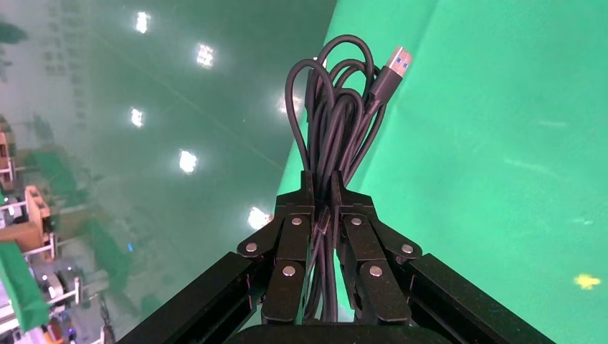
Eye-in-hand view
Query: From where the camera sits, does point (x=297, y=279) lie nearer than point (x=310, y=174)? Return a boolean.
Result: true
Query: Measure how far point (x=231, y=312) and point (x=368, y=244) are from each other. (Unit: cm) No need to be exact. Digits only.
Result: 5
Query: Which is farther from the spot the photo was taken from, point (x=388, y=300) or point (x=368, y=244)?
Result: point (x=368, y=244)
Query: Where along the depth axis is point (x=150, y=326), counting from the camera in cm? No need to be exact. Digits only.
Result: 8
Query: What's the camera depth reading for point (x=163, y=327) in cm? No need to be exact. Digits only.
Result: 8
Query: From the camera, how far is point (x=231, y=312) in cm? No need to be exact. Digits only.
Result: 9
